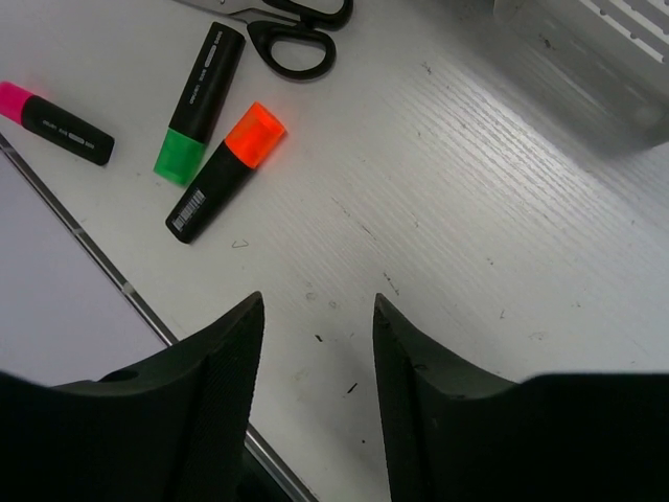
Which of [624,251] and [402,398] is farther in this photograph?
[624,251]

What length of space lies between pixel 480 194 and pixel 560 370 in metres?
0.108

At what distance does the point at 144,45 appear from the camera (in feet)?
0.938

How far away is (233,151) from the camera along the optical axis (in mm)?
256

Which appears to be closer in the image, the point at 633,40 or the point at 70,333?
the point at 633,40

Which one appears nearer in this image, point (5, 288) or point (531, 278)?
point (531, 278)

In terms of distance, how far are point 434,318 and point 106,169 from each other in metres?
0.261

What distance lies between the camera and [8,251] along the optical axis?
0.342 metres

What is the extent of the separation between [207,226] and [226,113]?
0.077 m

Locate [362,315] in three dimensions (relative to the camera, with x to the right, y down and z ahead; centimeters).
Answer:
(1.7, 3.6, 25.7)

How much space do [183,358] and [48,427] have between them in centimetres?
4.5

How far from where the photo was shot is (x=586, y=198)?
0.214 metres

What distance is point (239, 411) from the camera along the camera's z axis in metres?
0.114

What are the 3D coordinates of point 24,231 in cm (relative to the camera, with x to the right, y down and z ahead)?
(-25.6, -2.1, 33.4)

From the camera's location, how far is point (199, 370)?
0.080 metres

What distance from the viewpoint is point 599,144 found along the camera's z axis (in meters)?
0.210

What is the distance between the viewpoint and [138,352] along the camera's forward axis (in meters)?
0.311

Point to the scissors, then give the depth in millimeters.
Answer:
(298, 31), 245 millimeters
